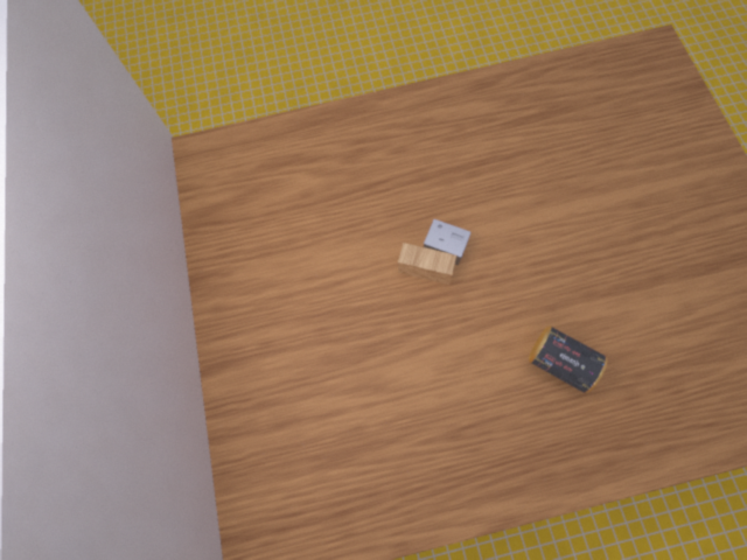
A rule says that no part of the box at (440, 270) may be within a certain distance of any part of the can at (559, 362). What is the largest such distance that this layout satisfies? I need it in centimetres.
19.0
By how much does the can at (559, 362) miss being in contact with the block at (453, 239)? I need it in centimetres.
19.7
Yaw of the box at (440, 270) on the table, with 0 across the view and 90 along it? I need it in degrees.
15
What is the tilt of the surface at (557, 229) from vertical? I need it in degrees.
90
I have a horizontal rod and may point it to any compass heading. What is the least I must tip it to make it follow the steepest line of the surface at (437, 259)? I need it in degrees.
0
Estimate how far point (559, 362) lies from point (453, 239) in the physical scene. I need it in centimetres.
29.0
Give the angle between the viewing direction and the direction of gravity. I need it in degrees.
20
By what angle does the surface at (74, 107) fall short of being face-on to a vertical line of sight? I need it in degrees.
90
